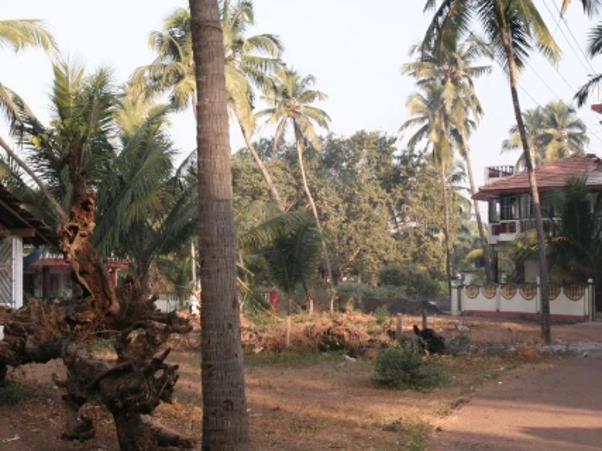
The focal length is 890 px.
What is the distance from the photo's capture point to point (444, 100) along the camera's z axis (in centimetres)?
4880

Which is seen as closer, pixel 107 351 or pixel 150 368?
pixel 150 368

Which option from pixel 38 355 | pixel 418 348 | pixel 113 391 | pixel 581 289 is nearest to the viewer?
pixel 113 391

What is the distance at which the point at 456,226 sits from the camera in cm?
6118

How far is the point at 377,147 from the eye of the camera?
52.8 meters

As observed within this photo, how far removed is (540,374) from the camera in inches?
690

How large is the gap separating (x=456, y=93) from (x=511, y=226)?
9.59 meters

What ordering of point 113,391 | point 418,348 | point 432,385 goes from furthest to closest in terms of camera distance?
point 418,348 → point 432,385 → point 113,391

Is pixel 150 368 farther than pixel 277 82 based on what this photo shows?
No

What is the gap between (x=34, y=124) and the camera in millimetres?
21496

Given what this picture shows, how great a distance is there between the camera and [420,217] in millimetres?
51341

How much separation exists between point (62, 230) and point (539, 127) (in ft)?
205

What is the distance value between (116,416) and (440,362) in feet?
36.5

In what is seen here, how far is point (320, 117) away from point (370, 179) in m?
8.01

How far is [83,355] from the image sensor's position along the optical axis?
31.2ft

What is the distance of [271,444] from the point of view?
1008 cm

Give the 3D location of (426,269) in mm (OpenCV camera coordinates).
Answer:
(7057, 2526, 51499)

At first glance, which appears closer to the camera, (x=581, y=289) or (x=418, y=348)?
(x=418, y=348)

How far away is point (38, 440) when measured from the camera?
32.8ft

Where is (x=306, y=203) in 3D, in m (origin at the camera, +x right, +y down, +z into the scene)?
(0.28, -1.21, 49.86)

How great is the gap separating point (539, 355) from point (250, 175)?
30821mm

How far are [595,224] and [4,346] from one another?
27451 millimetres

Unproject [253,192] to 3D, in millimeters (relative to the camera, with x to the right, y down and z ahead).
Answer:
(-2661, -1827, 49128)
